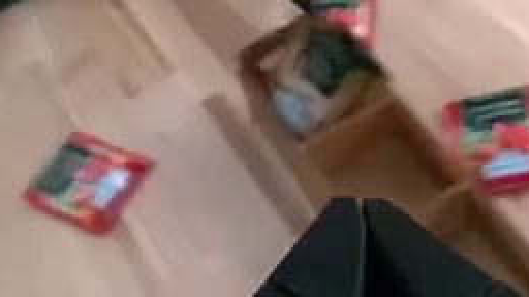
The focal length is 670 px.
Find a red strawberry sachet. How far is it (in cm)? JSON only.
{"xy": [89, 180], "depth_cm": 48.5}
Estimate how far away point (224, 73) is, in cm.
53.0
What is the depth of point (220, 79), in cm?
52.7
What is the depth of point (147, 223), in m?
0.460
